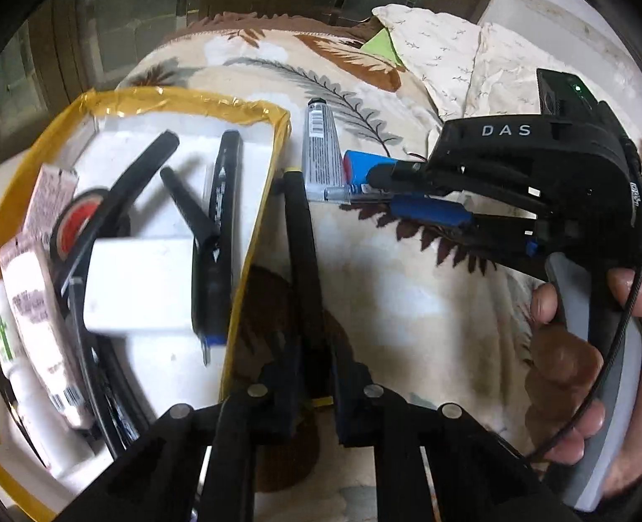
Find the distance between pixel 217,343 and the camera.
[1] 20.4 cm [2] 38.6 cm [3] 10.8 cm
[3] 10.8 cm
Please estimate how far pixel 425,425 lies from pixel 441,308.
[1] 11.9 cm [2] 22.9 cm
[1] 11.9 cm
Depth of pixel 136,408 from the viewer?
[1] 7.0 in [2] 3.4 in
[2] 3.4 in
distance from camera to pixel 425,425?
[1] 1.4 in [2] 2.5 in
[2] 2.5 in
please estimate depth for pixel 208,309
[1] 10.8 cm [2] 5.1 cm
[1] 10.8 cm
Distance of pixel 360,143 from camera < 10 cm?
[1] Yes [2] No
[2] No
